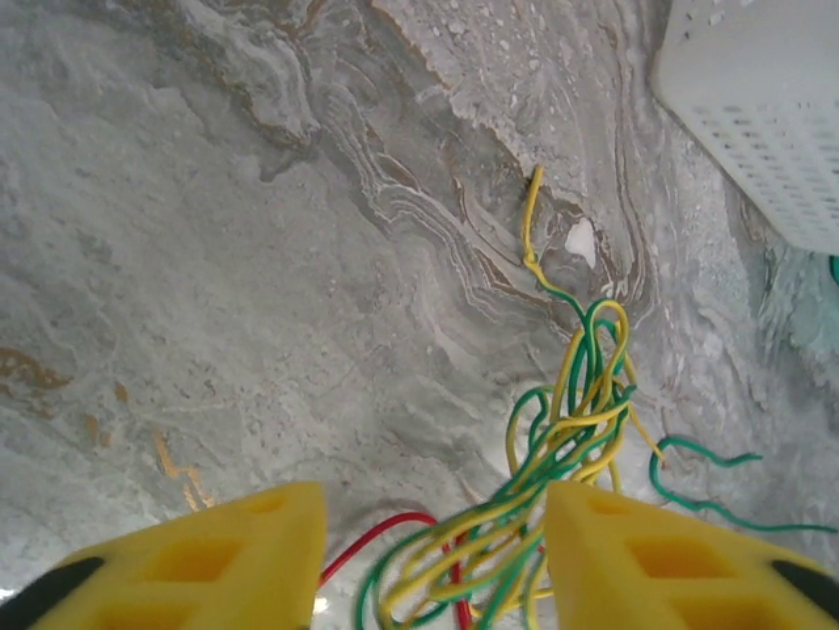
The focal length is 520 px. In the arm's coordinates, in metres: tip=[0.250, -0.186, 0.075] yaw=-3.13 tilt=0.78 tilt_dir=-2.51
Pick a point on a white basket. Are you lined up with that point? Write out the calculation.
White basket: pixel (747, 68)
Going straight down, the gripper lands at: (291, 439)
Offset right in the picture ≈ 0.160 m
Offset up in the picture ≈ 0.126 m
Picture right, in the arm's axes = (cos(yaw), sin(yaw)) = (cos(-3.13), sin(-3.13)) = (-1.000, -0.012)
Picture up, in the arm's axes = (-sin(yaw), cos(yaw)) = (0.012, -1.000)
Move = offset right × picture right + offset up × picture up = 0.160 × (-1.000, -0.012) + 0.126 × (0.012, -1.000) = (-0.158, -0.128) m
Target = tip + move = (0.250, -0.186) + (-0.158, -0.128) = (0.092, -0.314) m
Length of the move = √((-0.158)² + (-0.128)²) = 0.203 m
Lined up (within 0.02 m)? 0.203 ≥ 0.02, so no
